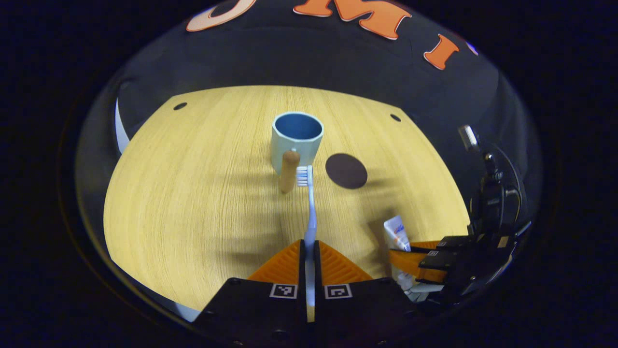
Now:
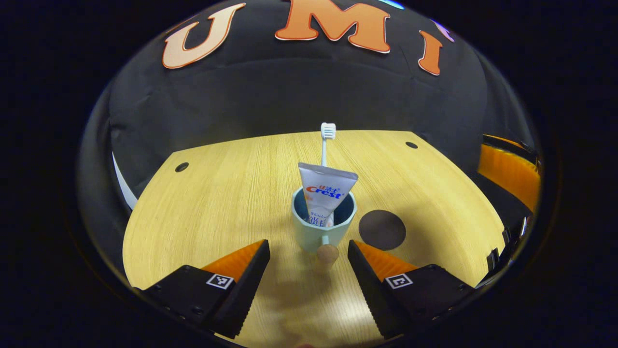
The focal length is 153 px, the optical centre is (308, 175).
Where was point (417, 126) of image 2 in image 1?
[407, 105]
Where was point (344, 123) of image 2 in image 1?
[337, 86]
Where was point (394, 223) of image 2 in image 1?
[358, 169]
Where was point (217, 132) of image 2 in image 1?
[219, 79]
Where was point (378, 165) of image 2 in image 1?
[356, 123]
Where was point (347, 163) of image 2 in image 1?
[329, 115]
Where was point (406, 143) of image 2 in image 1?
[391, 115]
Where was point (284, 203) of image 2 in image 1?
[267, 139]
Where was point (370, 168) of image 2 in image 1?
[348, 123]
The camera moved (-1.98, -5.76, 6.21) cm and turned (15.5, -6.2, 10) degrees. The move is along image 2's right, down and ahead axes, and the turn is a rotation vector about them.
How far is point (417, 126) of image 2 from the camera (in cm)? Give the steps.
Same point in image 1: (407, 105)
Lens distortion: too large to triangulate
Depth by eye ≈ 61.0 cm
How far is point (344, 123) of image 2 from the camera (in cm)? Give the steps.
Same point in image 1: (337, 86)
Lens distortion: too large to triangulate
Depth by eye ≈ 55.3 cm
